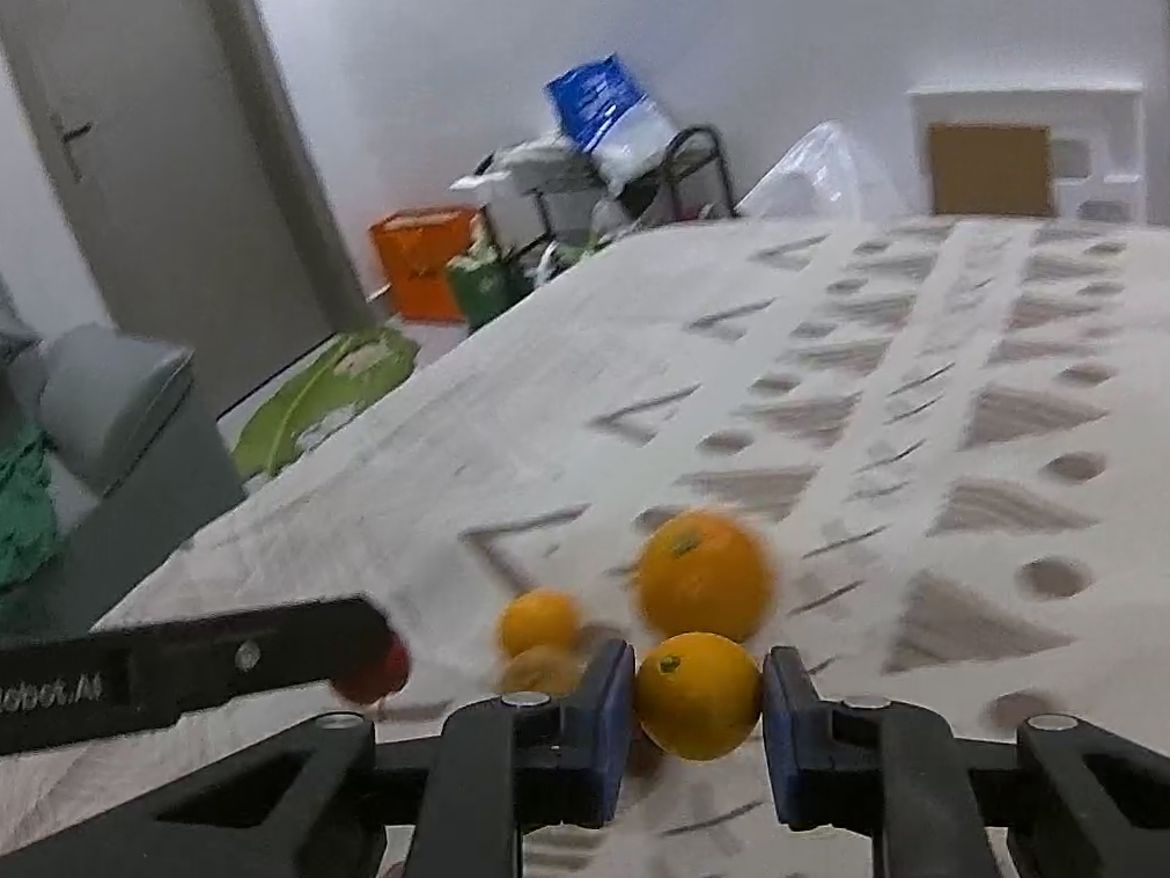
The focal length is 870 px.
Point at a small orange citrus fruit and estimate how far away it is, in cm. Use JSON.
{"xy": [701, 577], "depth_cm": 23.0}
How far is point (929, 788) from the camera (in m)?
0.078
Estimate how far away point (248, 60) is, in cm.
217.2
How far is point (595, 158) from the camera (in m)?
1.789
